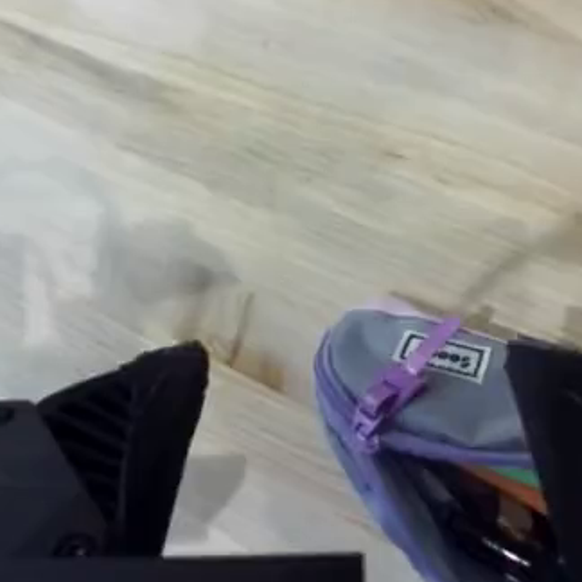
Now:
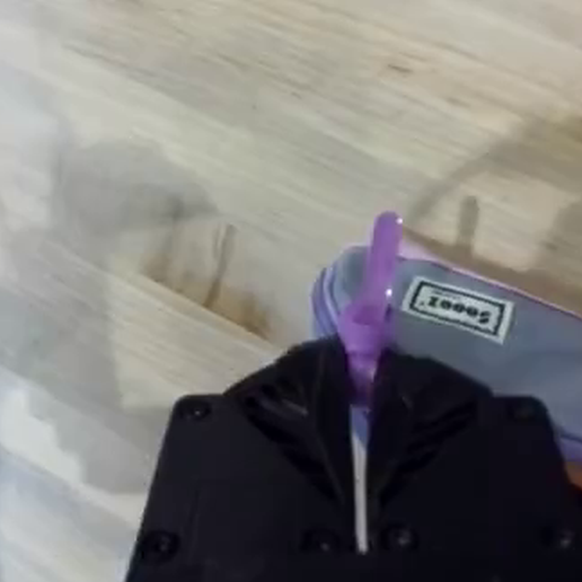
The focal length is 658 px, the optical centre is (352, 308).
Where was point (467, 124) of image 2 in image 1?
[455, 201]
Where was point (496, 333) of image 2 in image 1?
[476, 375]
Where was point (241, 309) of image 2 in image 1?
[259, 367]
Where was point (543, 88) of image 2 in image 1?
[518, 169]
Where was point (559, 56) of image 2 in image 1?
[530, 142]
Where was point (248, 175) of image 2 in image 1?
[267, 248]
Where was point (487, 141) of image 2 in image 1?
[472, 214]
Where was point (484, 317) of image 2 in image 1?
[465, 361]
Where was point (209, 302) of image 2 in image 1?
[231, 361]
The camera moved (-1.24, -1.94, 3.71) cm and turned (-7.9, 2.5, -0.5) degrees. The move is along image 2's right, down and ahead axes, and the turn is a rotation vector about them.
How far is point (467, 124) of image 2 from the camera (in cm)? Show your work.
Match in image 1: (455, 201)
Lens distortion: small
Without the rotation = (455, 201) rotated by (7.9, -2.5, 0.5) degrees = (430, 107)
Shift in x = 430 - 467 = -37 px
Pixels from centre = 430 - 352 = 78 px
Depth = (focal length * move right - pixels from centre * move ahead) / shift = (658 * (-1.24) - 78 * 3.71) / (-37) = (-815.92 - 289.38) / (-37) = -1105.3 / (-37) = 29.9 cm
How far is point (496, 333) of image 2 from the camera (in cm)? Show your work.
Match in image 1: (476, 375)
Lens distortion: small
Without the rotation = (476, 375) rotated by (7.9, -2.5, 0.5) degrees = (446, 285)
Shift in x = 446 - 496 = -50 px
Pixels from centre = 446 - 352 = 94 px
Depth = (focal length * move right - pixels from centre * move ahead) / shift = (658 * (-1.24) - 94 * 3.71) / (-50) = (-815.92 - 348.74) / (-50) = -1164.66 / (-50) = 23.3 cm
